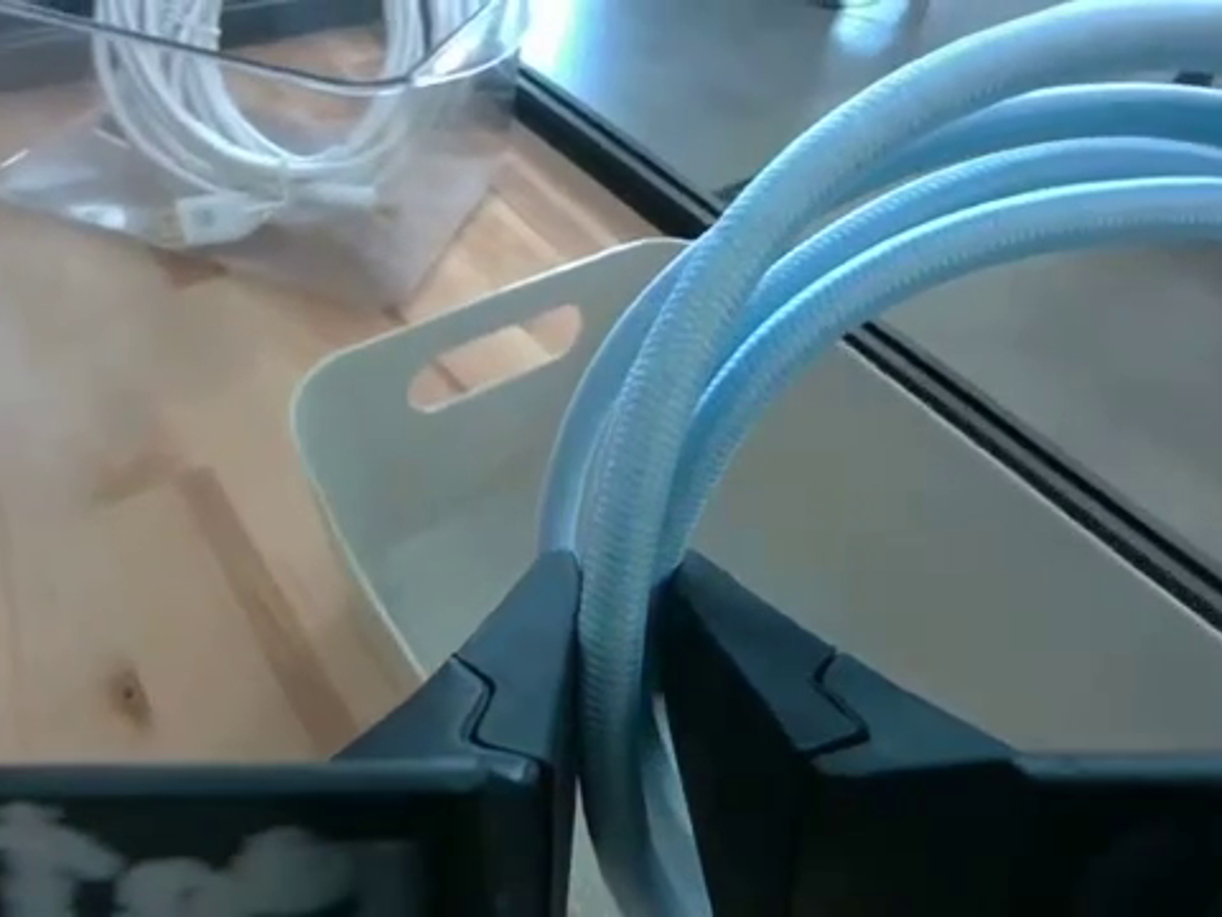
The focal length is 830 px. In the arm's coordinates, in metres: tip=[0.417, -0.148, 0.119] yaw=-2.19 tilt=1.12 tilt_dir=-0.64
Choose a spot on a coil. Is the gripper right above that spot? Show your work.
Coil: pixel (943, 233)
Spot straight below the gripper: (636, 598)
Offset right in the picture ≈ 0.031 m
Offset up in the picture ≈ 0.020 m
Picture right, in the arm's axes = (cos(yaw), sin(yaw)) = (cos(-2.19), sin(-2.19)) = (-0.580, -0.814)
Picture up, in the arm's axes = (-sin(yaw), cos(yaw)) = (0.814, -0.580)
Move = offset right * picture right + offset up * picture up = 0.031 * (-0.580, -0.814) + 0.020 * (0.814, -0.580) = (-0.002, -0.037) m
Goal = tip + move = (0.417, -0.148) + (-0.002, -0.037) = (0.415, -0.185) m
Length of the move = sqrt((-0.002)^2 + (-0.037)^2) = 0.037 m
Lined up (within 0.02 m)? 0.037 >= 0.02, so no
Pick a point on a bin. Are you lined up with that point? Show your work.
Bin: pixel (487, 497)
Spot straight below the gripper: (636, 598)
Offset right in the picture ≈ -0.030 m
Offset up in the picture ≈ 0.114 m
Picture right, in the arm's axes = (cos(yaw), sin(yaw)) = (cos(-2.19), sin(-2.19)) = (-0.580, -0.814)
Picture up, in the arm's axes = (-sin(yaw), cos(yaw)) = (0.814, -0.580)
Move = offset right * picture right + offset up * picture up = -0.030 * (-0.580, -0.814) + 0.114 * (0.814, -0.580) = (0.110, -0.042) m
Goal = tip + move = (0.417, -0.148) + (0.110, -0.042) = (0.527, -0.190) m
Length of the move = sqrt(0.110^2 + (-0.042)^2) = 0.118 m
Lined up (within 0.02 m)? 0.118 >= 0.02, so no
